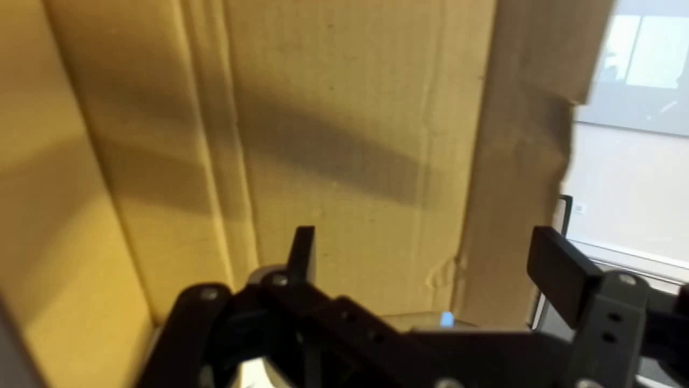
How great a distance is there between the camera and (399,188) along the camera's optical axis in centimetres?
19.0

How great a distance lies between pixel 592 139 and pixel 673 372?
2.858m

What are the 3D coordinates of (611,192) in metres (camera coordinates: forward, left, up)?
(2.504, -1.675, 0.019)

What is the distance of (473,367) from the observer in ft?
0.278

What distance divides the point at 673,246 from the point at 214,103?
9.834ft

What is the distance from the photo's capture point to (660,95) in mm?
2307

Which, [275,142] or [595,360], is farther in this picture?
[275,142]

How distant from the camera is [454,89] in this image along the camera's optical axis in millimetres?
171

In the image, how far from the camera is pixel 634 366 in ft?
0.251

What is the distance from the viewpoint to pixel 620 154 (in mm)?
2456

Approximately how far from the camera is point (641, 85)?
2.350 meters

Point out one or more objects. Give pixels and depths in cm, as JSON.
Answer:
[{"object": "box", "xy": [344, 135], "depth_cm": 17.7}]

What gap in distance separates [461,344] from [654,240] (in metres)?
2.973

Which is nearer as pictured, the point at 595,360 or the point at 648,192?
the point at 595,360

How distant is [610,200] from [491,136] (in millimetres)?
2829

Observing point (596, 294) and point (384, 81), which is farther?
point (384, 81)

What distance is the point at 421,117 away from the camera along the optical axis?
176 mm

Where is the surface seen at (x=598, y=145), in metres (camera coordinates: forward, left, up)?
(2.512, -1.603, 0.321)
